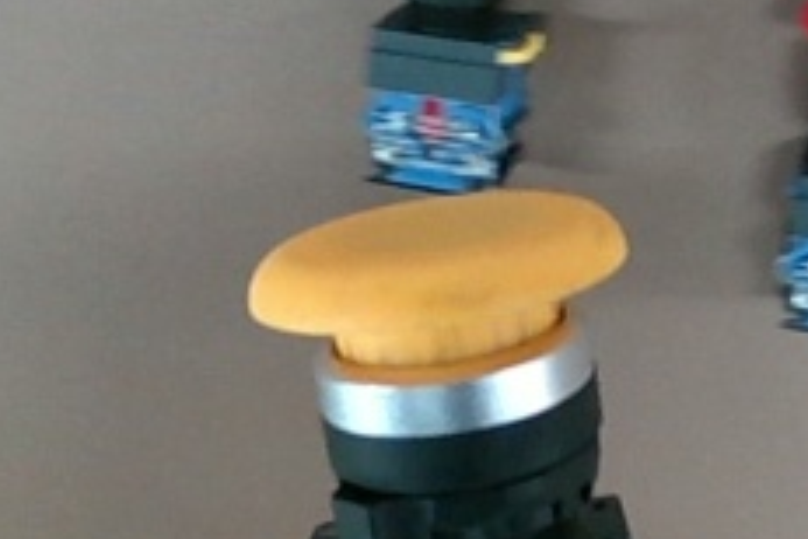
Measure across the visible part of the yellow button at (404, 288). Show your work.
Real size ≈ 4.1 cm
Opposite edges: (254, 310), (624, 257)
Size in pixels = √((624 − 254)² + (310 − 257)²) = 374 px
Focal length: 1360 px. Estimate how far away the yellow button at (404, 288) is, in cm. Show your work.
Depth = focal length × real size ÷ size in pixels = 1360 × 4.1 ÷ 374 = 14.9 cm
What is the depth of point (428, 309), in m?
0.142
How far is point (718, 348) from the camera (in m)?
0.363
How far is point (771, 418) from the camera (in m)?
0.367
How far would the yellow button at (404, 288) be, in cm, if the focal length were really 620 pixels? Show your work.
Depth = focal length × real size ÷ size in pixels = 620 × 4.1 ÷ 374 = 6.8 cm
